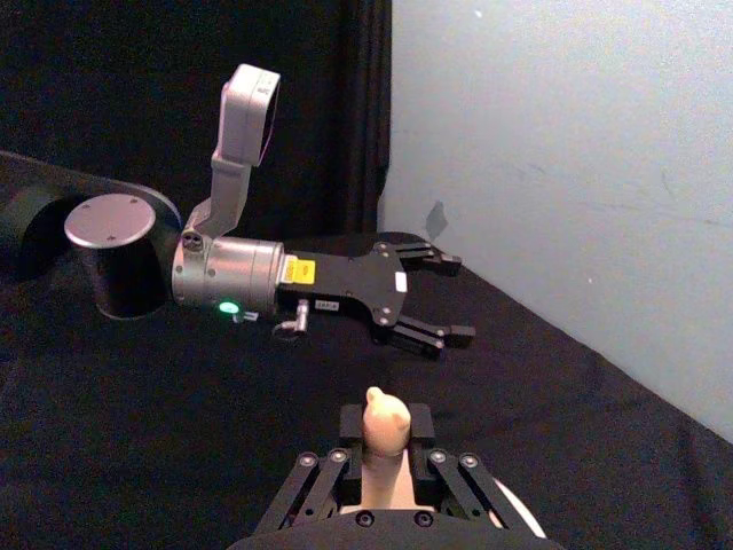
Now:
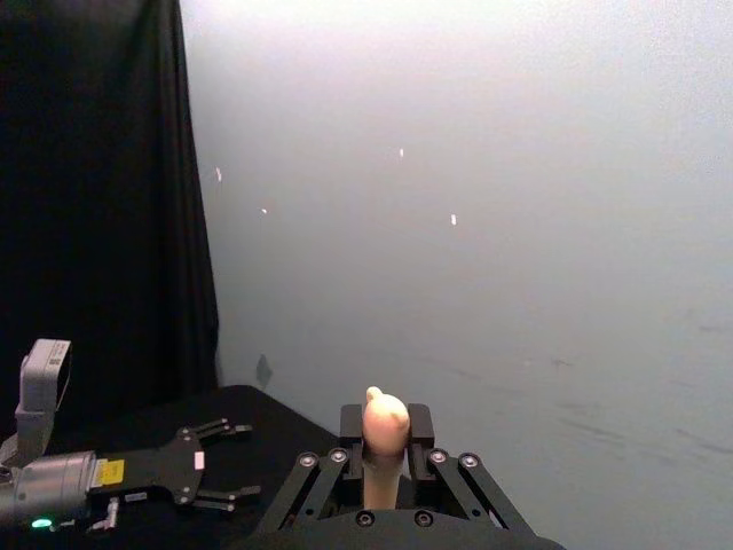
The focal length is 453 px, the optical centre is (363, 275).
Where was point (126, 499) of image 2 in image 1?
[316, 305]
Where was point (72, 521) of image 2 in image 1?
[255, 317]
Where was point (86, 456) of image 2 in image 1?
[276, 247]
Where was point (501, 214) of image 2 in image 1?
out of view
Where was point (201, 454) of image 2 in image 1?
[402, 275]
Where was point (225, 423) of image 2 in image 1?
[428, 248]
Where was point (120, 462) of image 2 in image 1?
[311, 263]
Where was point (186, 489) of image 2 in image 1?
[386, 310]
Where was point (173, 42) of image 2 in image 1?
out of view
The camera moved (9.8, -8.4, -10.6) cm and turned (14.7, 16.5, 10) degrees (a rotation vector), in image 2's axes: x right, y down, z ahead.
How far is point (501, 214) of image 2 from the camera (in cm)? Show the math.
Same point in image 1: out of view, so can't triangulate
Depth ≈ 47.2 cm
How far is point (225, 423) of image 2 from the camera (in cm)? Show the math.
Same point in image 1: (428, 248)
Lens distortion: small
Without the rotation = (428, 248) rotated by (-14.7, -16.5, -10) degrees = (301, 366)
Shift in x = 301 − 225 = 76 px
Pixels from centre = 301 − 363 = -62 px
Depth = (focal length × move right − pixels from centre × move ahead) ÷ shift = (453 × 9.8 − (-62) × (-10.6)) ÷ 76 = (4439.4 − 657.2) ÷ 76 = 3782.2 ÷ 76 = 49.8 cm
